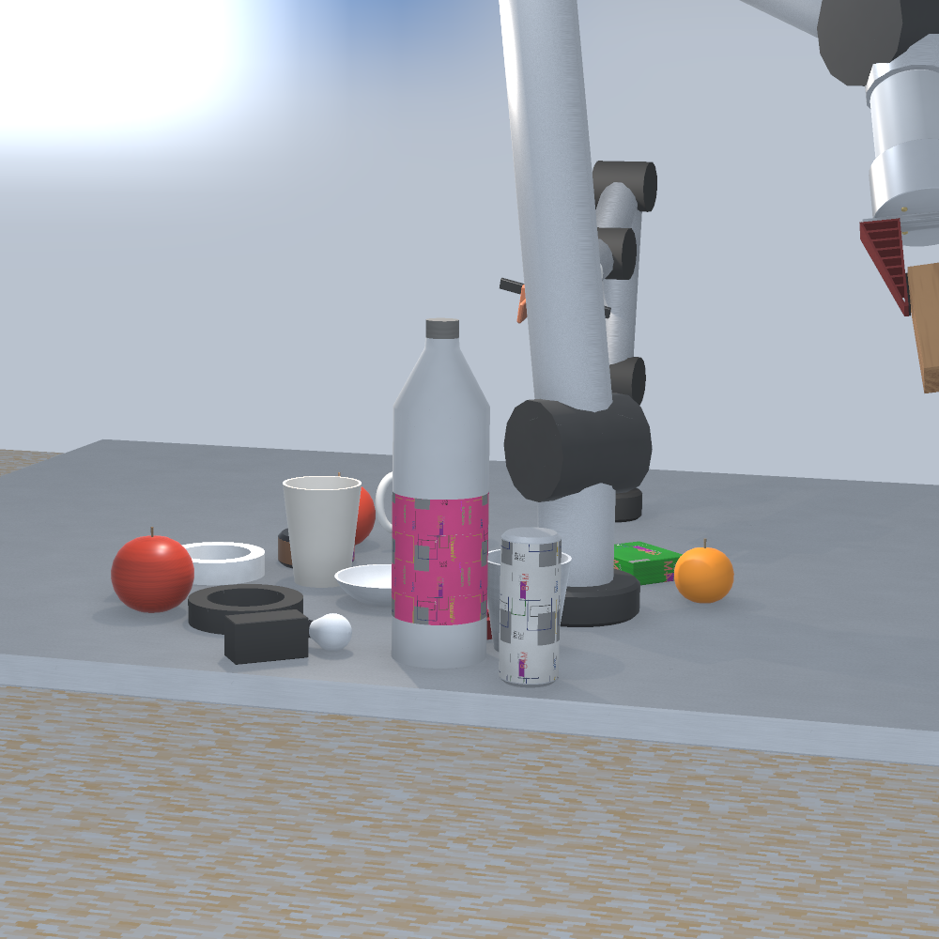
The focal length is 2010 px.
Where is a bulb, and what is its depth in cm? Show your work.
Pixel: (330, 632)
Edge pixels: (308, 632), (351, 632)
Size in the image = 351 − 308 = 43 px
True size ≈ 4.1 cm
Depth = focal length × true size ÷ size in the image = 2010 × 4.1 ÷ 43 = 191.7 cm
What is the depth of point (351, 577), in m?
2.082
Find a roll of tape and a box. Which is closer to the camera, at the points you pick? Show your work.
Roll of tape: pixel (238, 602), depth ≈ 200.6 cm
Box: pixel (266, 637), depth ≈ 182.2 cm
Depths: 182.2 < 200.6
Closer to the camera: box
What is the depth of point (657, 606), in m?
2.055
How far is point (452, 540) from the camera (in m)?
1.793
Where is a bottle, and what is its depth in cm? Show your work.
Pixel: (440, 508)
Edge pixels: (439, 668), (442, 318)
Size in the image = √((442 − 439)² + (668 − 318)²) = 350 px
True size ≈ 31.4 cm
Depth = focal length × true size ÷ size in the image = 2010 × 31.4 ÷ 350 = 180.3 cm
